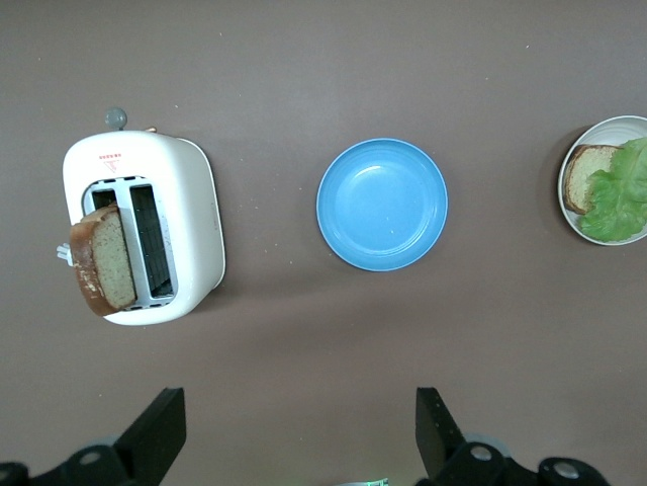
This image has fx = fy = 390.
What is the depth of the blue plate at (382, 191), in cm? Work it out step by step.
Real span ≈ 19.9 cm
Edge pixels: (382, 139), (382, 270)
Apparent span = 270 − 139 = 131 px
Depth = focal length × real span ÷ apparent span = 390 × 19.9 ÷ 131 = 59.2 cm
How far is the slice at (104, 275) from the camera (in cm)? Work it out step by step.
Real span ≈ 10.4 cm
Edge pixels: (91, 213), (112, 313)
Apparent span = √((112 − 91)² + (313 − 213)²) = 102 px
Depth = focal length × real span ÷ apparent span = 390 × 10.4 ÷ 102 = 39.8 cm
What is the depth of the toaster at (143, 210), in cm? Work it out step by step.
Real span ≈ 21.8 cm
Edge pixels: (128, 130), (164, 321)
Apparent span = √((164 − 128)² + (321 − 130)²) = 194 px
Depth = focal length × real span ÷ apparent span = 390 × 21.8 ÷ 194 = 43.8 cm
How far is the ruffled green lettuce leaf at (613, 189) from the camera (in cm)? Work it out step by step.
Real span ≈ 13.4 cm
Edge pixels: (613, 155), (613, 240)
Apparent span = 240 − 155 = 85 px
Depth = focal length × real span ÷ apparent span = 390 × 13.4 ÷ 85 = 61.5 cm
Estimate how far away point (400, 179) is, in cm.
59.9
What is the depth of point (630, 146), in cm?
59.6
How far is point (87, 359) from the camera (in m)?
0.629
